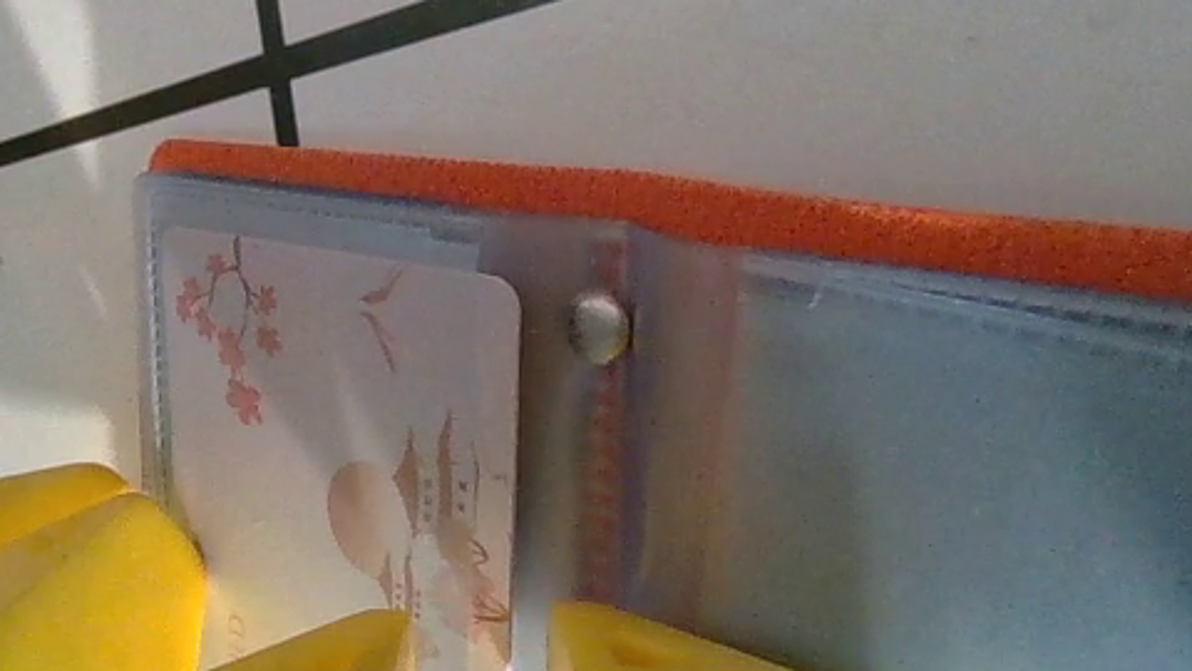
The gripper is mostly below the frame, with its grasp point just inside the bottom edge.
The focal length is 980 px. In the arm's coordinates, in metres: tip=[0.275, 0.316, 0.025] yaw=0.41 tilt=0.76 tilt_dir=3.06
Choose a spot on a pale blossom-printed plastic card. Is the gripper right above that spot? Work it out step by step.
Pale blossom-printed plastic card: pixel (341, 398)
Spot straight below the gripper: (526, 630)
Gap right in the picture ≈ -0.025 m
Gap up in the picture ≈ 0.021 m
Picture right, in the arm's axes = (cos(yaw), sin(yaw)) = (cos(0.41), sin(0.41)) = (0.917, 0.399)
Picture up, in the arm's axes = (-sin(yaw), cos(yaw)) = (-0.399, 0.917)
Move = gap right * picture right + gap up * picture up = -0.025 * (0.917, 0.399) + 0.021 * (-0.399, 0.917) = (-0.031, 0.009) m
Goal = tip + move = (0.275, 0.316) + (-0.031, 0.009) = (0.244, 0.325) m
Length of the move = sqrt((-0.031)^2 + 0.009^2) = 0.032 m
Lined up (within 0.02 m)? 0.032 >= 0.02, so no
